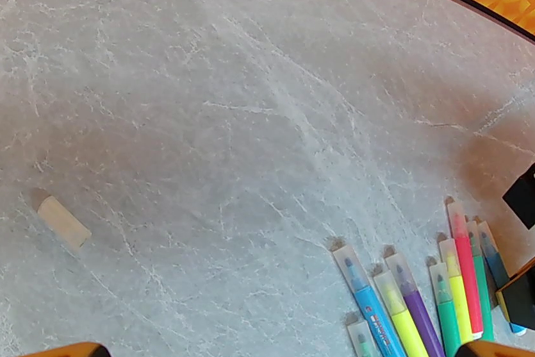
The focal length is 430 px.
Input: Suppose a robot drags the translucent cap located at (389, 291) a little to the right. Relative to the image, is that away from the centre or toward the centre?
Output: away from the centre
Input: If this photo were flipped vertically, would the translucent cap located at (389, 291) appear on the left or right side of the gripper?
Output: right
